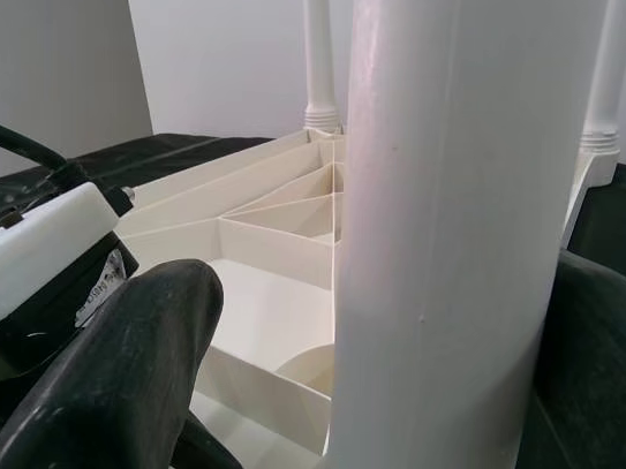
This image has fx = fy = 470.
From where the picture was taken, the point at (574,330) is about 71 mm away.
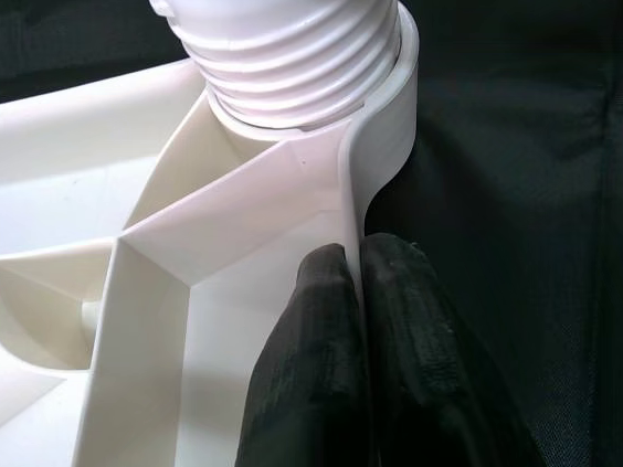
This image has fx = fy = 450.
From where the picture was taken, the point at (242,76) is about 105 mm away.
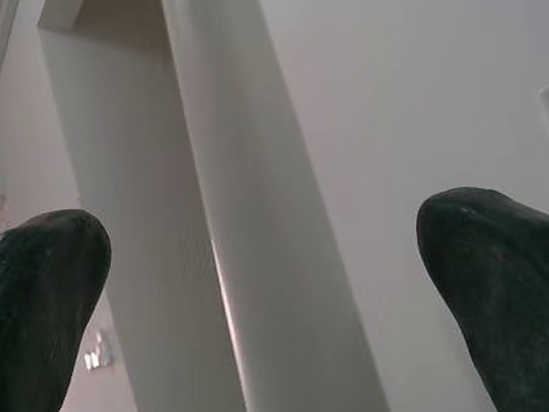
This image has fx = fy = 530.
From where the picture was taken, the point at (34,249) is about 69 mm away.
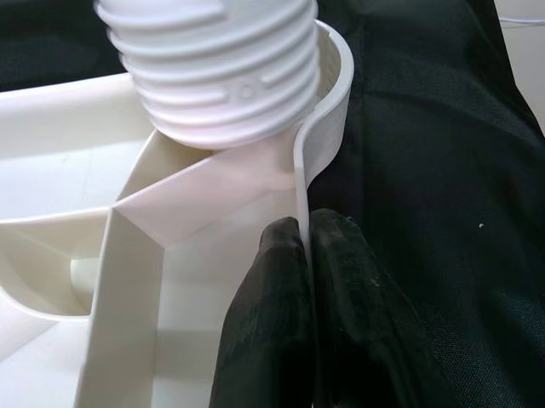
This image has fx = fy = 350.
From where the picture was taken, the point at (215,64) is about 87 mm away.
